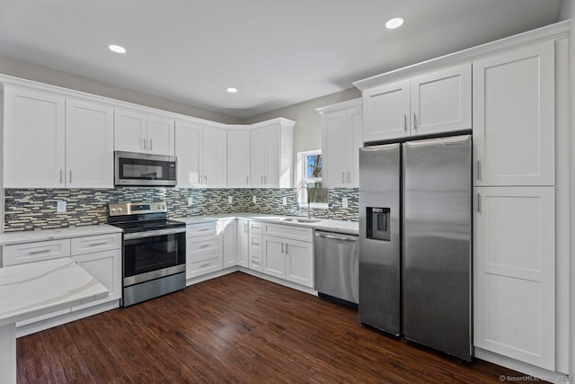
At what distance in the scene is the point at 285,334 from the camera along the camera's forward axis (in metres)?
2.59

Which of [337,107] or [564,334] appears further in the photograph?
[337,107]

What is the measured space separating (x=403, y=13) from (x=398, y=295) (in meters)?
2.36

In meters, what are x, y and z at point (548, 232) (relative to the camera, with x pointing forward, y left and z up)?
(1.89, -1.82, -0.28)

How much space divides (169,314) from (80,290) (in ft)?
6.52

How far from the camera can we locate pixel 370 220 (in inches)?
106

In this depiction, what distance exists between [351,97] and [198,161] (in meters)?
2.45

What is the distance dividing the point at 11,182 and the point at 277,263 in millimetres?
3011

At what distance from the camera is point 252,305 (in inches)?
126

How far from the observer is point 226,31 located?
237cm

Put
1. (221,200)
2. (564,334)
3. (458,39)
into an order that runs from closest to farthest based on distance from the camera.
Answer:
1. (564,334)
2. (458,39)
3. (221,200)

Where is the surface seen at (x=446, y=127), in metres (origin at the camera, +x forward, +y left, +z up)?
(2.28, -1.34, 0.54)

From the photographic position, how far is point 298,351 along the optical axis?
2.32 m

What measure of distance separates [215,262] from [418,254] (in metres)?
2.87

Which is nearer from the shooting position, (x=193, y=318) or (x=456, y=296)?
(x=456, y=296)

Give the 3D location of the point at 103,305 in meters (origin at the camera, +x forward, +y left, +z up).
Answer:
(3.03, 2.05, -1.26)

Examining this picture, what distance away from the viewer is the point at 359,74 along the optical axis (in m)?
3.25

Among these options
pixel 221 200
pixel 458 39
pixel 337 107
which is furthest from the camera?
pixel 221 200

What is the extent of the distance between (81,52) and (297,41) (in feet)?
7.15

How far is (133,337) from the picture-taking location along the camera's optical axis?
8.28ft

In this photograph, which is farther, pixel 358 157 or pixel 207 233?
pixel 207 233

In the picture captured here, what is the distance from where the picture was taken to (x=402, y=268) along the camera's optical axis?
2463mm

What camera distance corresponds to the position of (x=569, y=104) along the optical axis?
5.99 feet
